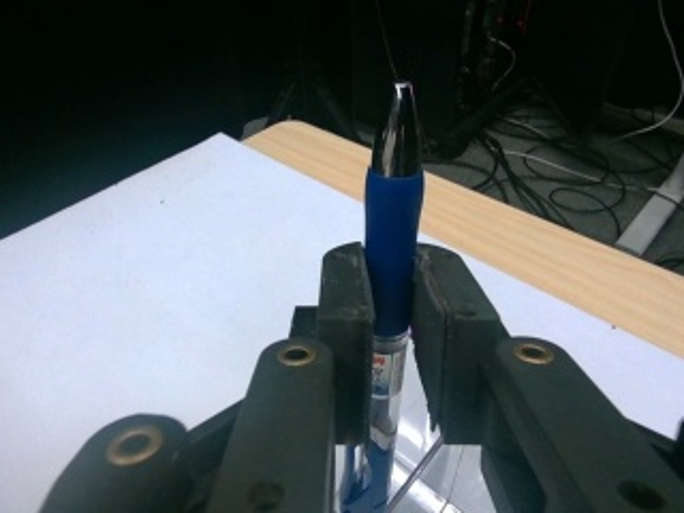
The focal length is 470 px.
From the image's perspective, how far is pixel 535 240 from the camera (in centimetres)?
36.9

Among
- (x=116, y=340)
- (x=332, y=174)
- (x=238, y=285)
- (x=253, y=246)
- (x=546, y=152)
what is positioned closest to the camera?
(x=116, y=340)

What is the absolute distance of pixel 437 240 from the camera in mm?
359

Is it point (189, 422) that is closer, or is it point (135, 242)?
point (189, 422)

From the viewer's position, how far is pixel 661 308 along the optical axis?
1.023 feet

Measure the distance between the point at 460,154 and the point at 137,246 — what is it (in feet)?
4.750

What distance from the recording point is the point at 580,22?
1.378 metres

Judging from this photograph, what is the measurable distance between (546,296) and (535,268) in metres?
0.050

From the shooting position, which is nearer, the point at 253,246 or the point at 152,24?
the point at 253,246

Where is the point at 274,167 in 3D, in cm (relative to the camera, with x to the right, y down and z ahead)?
(-6.2, -8.3, 43.4)

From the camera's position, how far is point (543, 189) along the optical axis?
1481 mm

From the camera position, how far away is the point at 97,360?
0.284 meters

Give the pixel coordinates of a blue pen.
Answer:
(392, 227)

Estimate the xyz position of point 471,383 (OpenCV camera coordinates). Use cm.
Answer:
(2.1, 2.1, 7.6)

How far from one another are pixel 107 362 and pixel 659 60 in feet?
5.575

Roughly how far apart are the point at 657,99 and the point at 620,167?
23.2cm

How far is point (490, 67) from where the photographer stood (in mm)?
1658

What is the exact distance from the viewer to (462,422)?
0.078 m
